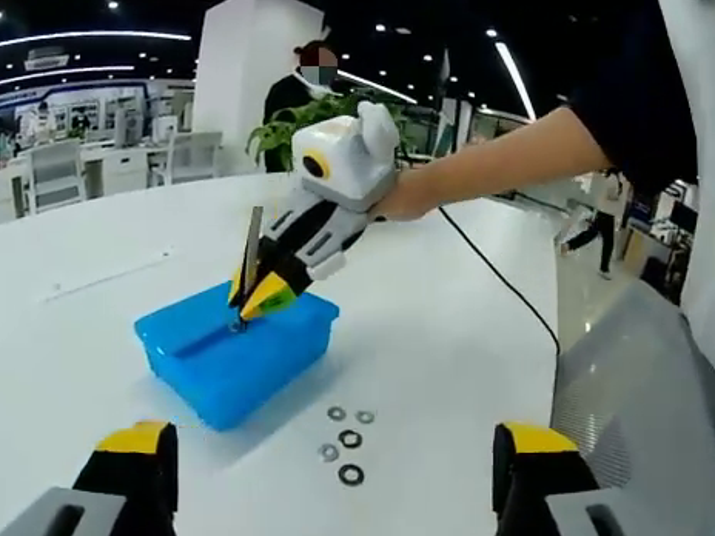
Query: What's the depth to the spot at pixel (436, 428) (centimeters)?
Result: 25.6 centimeters
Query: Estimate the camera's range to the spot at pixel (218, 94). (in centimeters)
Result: 293.1 centimeters
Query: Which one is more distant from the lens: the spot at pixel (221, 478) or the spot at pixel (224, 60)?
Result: the spot at pixel (224, 60)
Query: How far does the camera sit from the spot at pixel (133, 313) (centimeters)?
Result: 32.2 centimeters
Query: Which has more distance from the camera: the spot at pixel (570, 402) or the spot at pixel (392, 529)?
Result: the spot at pixel (570, 402)
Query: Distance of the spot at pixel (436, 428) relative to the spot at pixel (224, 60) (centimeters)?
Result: 377.6 centimeters
